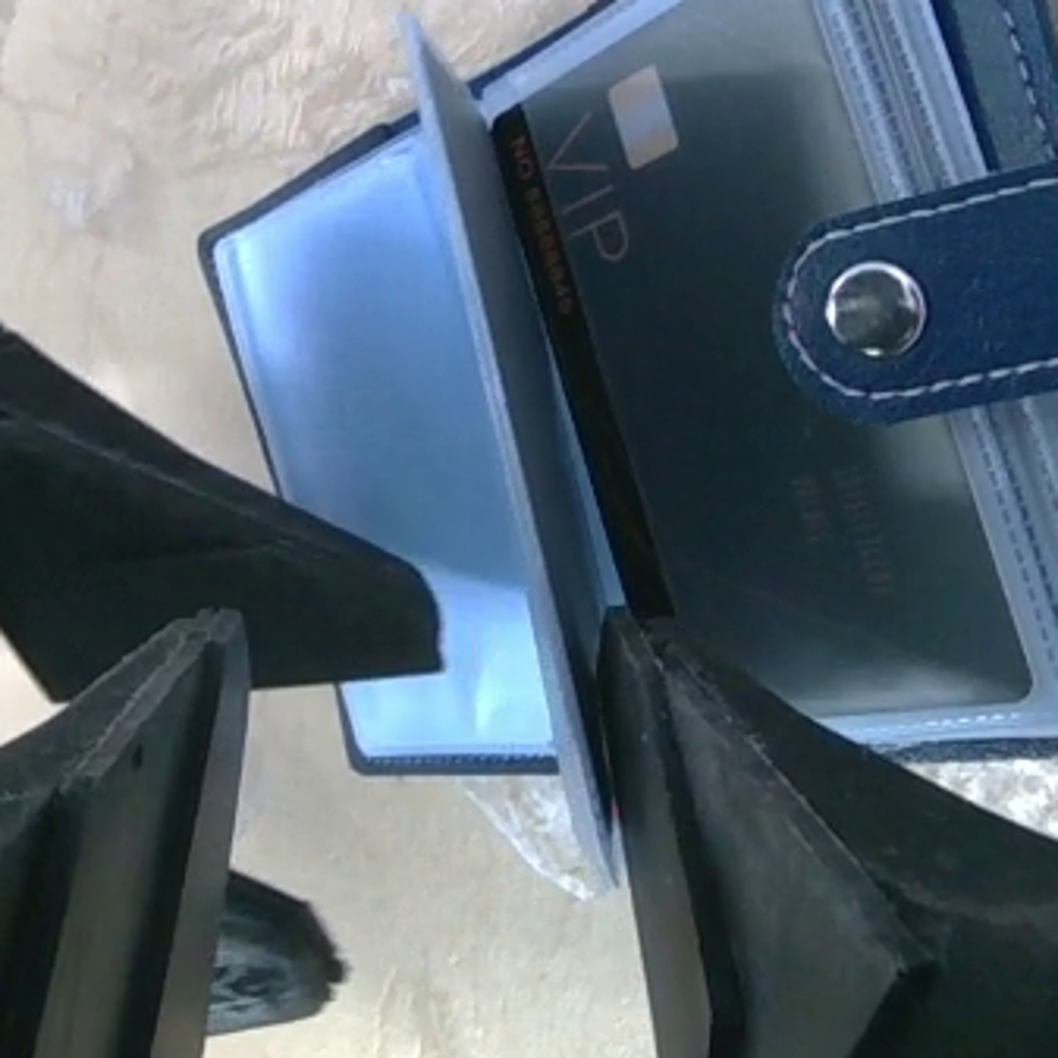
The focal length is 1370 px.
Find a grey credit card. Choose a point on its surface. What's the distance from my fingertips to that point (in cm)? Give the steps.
Where the fingertips would meet: pixel (428, 575), depth ≈ 14.8 cm
Grey credit card: pixel (795, 532), depth ≈ 16.1 cm
Ahead = object depth − fingertip depth = 16.1 − 14.8 = 1.3 cm
Right of the fingertips ≈ 4.3 cm
Down from the fingertips ≈ -0.3 cm
Distance = √(ahead² + right² + down²) = √(1.3² + 4.3² + (-0.3)²) = 4.5 cm
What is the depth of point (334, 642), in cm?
19.8
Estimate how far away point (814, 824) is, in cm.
8.0
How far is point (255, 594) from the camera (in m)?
0.198
